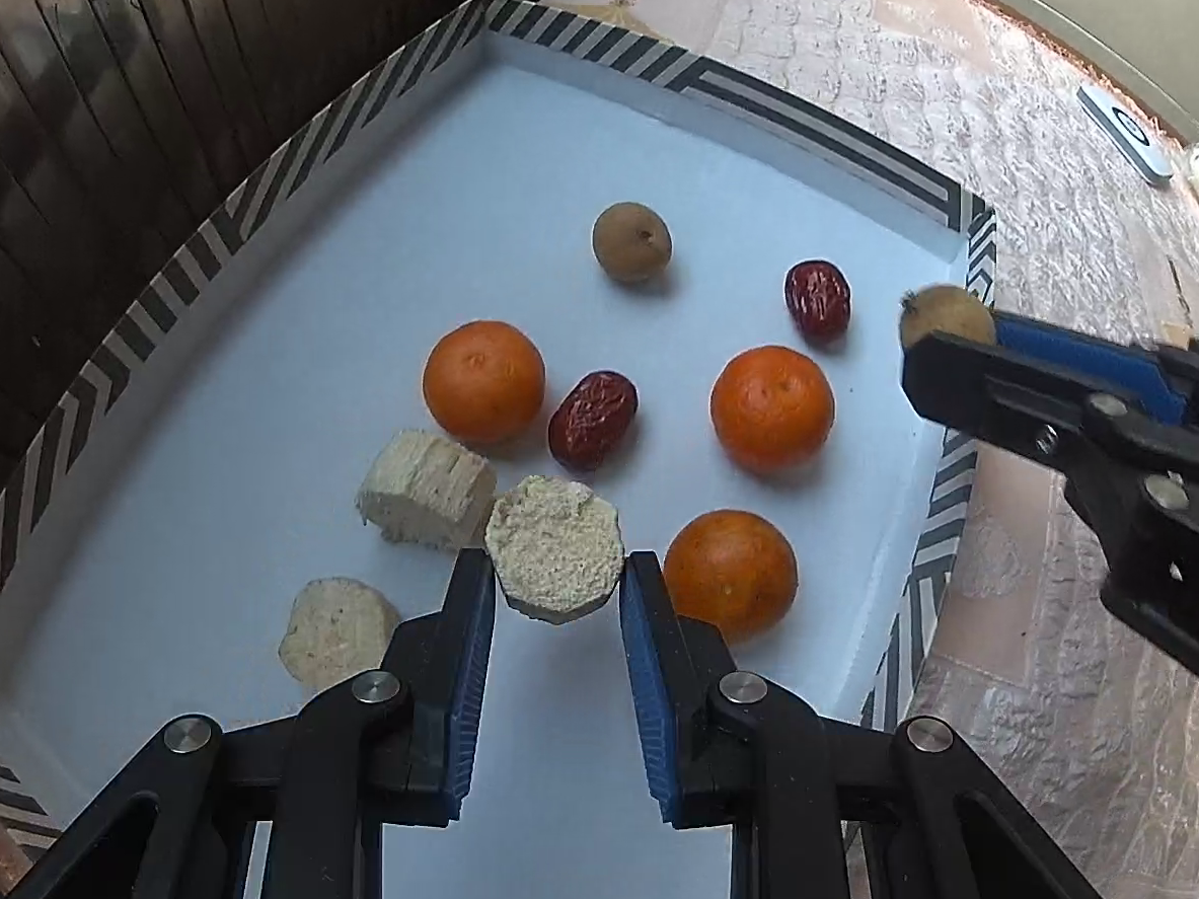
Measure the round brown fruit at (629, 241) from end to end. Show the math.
True span ≈ 2.3 cm
Opposite edges: (597, 258), (665, 224)
Apparent span = √((665 − 597)² + (258 − 224)²) = 76 px
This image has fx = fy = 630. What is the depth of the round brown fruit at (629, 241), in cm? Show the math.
Depth = focal length × true span ÷ apparent span = 630 × 2.3 ÷ 76 = 19.1 cm
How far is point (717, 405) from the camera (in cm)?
16.0
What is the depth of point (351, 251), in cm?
19.8
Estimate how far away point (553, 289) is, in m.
0.194
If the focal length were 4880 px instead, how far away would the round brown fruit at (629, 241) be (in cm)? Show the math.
Depth = focal length × true span ÷ apparent span = 4880 × 2.3 ÷ 76 = 147.7 cm
